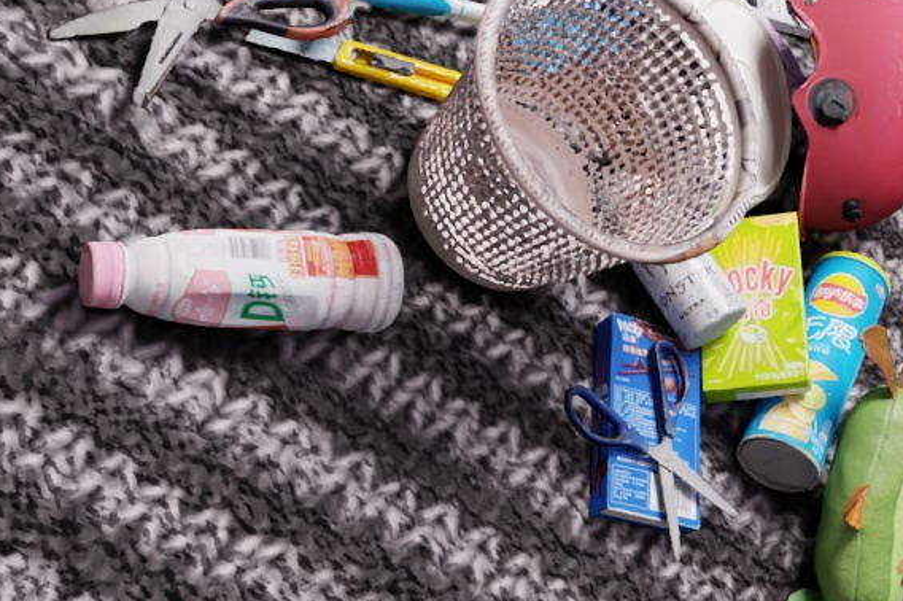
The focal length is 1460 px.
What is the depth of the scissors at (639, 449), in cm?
108.6
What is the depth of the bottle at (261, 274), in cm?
93.7
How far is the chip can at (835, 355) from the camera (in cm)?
121.4
